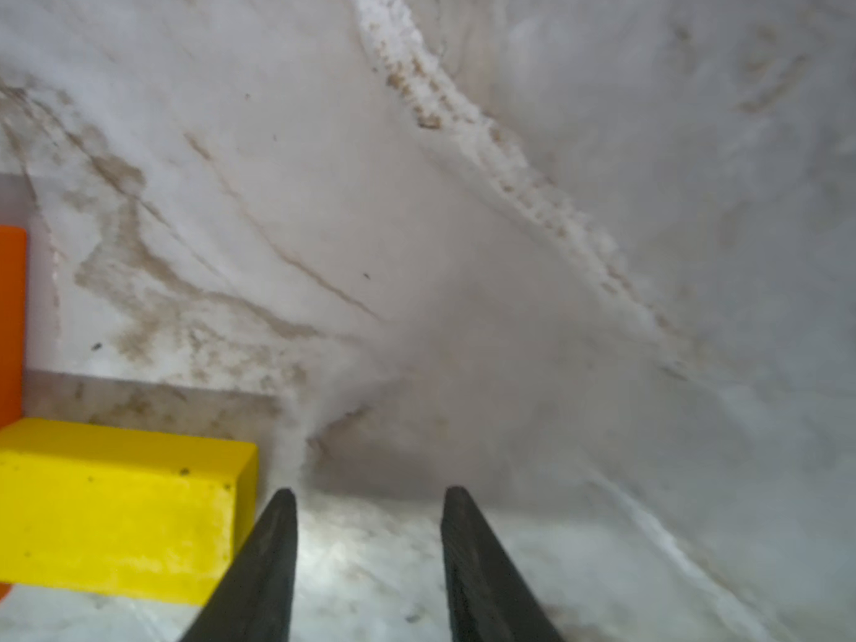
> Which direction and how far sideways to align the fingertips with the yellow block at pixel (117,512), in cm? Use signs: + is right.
-5.7
